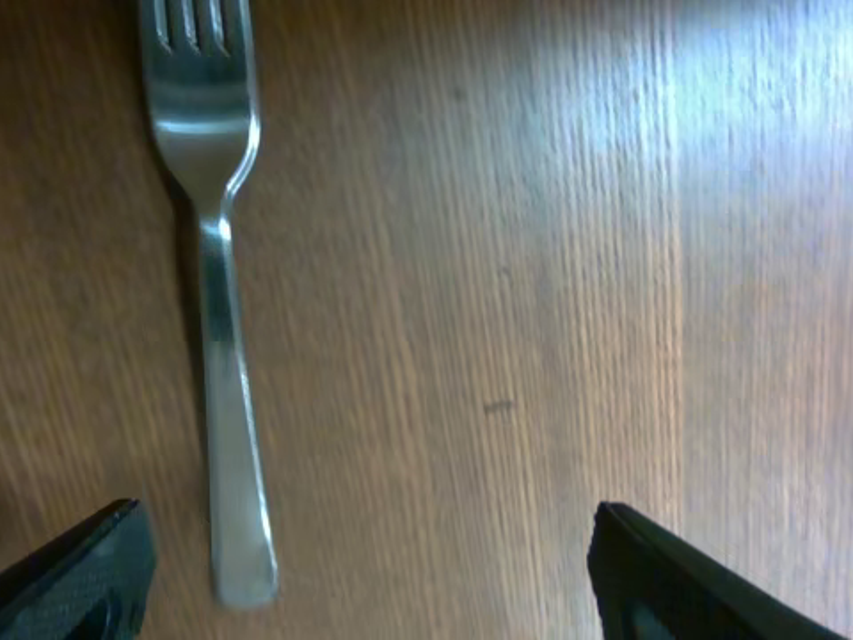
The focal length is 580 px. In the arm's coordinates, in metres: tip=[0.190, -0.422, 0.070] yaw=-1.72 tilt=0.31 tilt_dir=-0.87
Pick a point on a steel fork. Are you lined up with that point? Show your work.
Steel fork: at (223, 320)
Going straight down, the gripper lands at: (310, 387)
Error right in the picture ≈ -0.023 m
Error up in the picture ≈ 0.022 m
Picture right, in the arm's axes = (cos(yaw), sin(yaw)) = (cos(-1.72), sin(-1.72)) = (-0.149, -0.989)
Picture up, in the arm's axes = (-sin(yaw), cos(yaw)) = (0.989, -0.149)
Move = error right × picture right + error up × picture up = -0.023 × (-0.149, -0.989) + 0.022 × (0.989, -0.149) = (0.025, 0.019) m
Goal = tip + move = (0.190, -0.422) + (0.025, 0.019) = (0.215, -0.403) m
Length of the move = √(0.025² + 0.019²) = 0.031 m
Lined up (within 0.02 m)? 0.031 ≥ 0.02, so no
